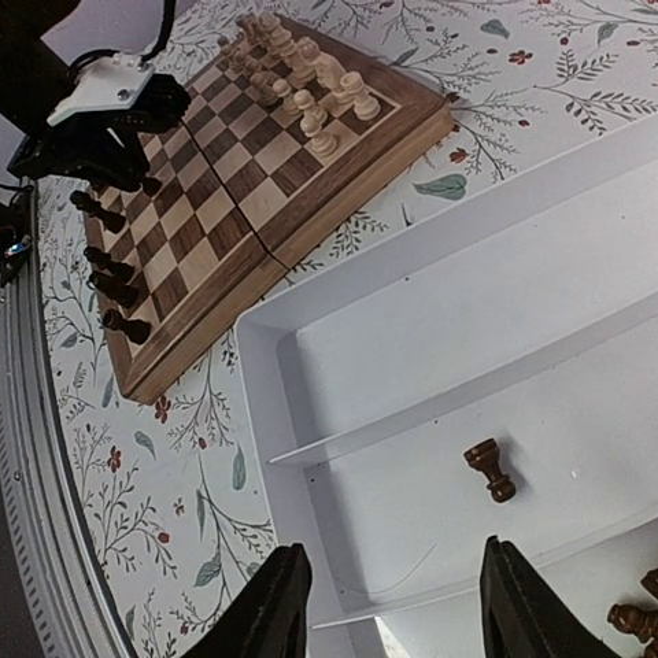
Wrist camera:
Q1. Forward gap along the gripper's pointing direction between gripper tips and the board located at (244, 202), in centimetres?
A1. 23.8 cm along the approach axis.

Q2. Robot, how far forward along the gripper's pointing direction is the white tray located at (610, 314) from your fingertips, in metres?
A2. 0.102 m or so.

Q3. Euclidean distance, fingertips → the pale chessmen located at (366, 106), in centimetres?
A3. Around 26.0 cm, I'd say.

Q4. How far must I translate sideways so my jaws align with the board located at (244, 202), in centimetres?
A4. 9.4 cm to the left, more or less.

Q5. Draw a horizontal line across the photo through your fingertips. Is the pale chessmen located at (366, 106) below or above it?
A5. The pale chessmen located at (366, 106) appears above the fingertips in the photo.

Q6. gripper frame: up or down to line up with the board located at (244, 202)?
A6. It's up.

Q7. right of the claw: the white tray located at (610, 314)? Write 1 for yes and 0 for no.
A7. 1

